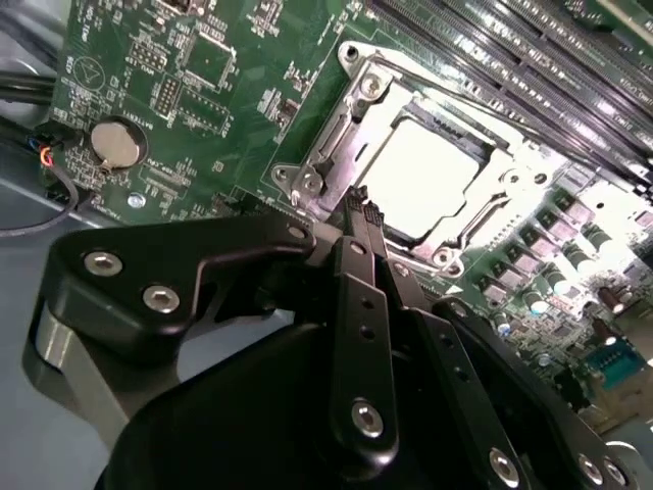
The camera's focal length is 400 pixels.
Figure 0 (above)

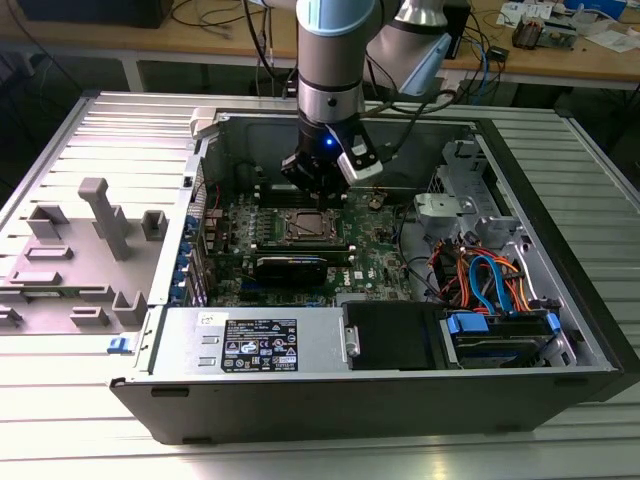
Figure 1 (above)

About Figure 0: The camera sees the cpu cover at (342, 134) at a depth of 159 millimeters.
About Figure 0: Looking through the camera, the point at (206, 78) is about 156 millimeters away.
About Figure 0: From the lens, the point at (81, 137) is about 171 millimeters away.
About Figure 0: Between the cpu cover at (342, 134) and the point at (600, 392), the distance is 201 millimeters.
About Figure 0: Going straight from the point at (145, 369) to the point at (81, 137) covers 142 millimeters.
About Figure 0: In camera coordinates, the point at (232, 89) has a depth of 158 millimeters.
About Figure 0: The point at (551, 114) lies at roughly 153 millimeters from the camera.
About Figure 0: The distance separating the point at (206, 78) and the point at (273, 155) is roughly 40 millimeters.
